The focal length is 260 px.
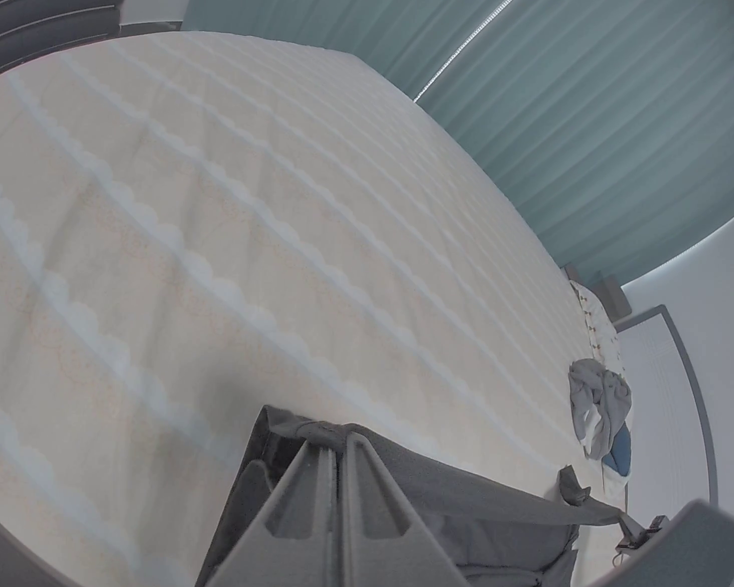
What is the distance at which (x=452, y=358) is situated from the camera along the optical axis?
27.5 centimetres

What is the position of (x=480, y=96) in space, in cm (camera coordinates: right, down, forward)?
(57.3, -95.1, 105.2)

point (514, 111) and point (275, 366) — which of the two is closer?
point (275, 366)

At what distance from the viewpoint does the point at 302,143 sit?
0.29 m

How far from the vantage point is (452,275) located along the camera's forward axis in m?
0.36

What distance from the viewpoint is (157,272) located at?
13.3cm

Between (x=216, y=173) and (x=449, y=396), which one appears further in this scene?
(x=449, y=396)

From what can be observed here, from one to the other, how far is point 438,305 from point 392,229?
0.352 feet

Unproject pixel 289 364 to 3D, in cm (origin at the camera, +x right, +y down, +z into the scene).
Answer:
(-5.1, 4.8, 16.4)

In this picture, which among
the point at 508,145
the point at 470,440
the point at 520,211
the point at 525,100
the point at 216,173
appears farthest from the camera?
the point at 520,211

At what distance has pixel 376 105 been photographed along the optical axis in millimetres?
583

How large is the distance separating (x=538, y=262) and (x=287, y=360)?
968mm

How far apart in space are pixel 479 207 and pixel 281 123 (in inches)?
20.74

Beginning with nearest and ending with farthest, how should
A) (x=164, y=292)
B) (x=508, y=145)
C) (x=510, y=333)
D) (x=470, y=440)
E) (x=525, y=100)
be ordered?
(x=164, y=292) → (x=470, y=440) → (x=510, y=333) → (x=525, y=100) → (x=508, y=145)

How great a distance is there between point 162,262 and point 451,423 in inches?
10.84

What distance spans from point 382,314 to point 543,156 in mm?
1465

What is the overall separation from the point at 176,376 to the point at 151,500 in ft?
0.23

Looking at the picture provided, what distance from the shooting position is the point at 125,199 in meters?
0.13

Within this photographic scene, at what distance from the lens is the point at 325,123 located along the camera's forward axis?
14.25 inches

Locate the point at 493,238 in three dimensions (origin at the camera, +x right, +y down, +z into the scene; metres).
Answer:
(0.300, -0.129, 0.585)

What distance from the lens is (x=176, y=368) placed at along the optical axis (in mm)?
119

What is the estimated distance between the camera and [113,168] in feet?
0.44
